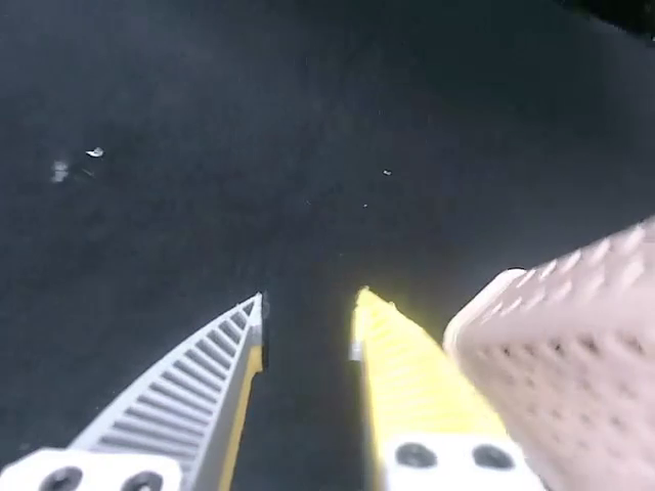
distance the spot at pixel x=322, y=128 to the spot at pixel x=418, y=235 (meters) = 0.081
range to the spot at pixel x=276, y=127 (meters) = 0.260
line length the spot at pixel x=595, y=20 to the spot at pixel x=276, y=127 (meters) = 0.243
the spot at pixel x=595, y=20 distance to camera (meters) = 0.324
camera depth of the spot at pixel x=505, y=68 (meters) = 0.298
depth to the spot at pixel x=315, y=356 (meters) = 0.224
